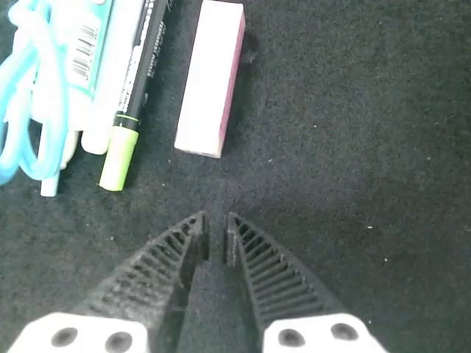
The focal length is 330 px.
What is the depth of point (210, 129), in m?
0.13
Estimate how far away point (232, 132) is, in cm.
14.6
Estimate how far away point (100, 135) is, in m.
0.14
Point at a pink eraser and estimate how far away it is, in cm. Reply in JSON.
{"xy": [221, 23], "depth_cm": 13.4}
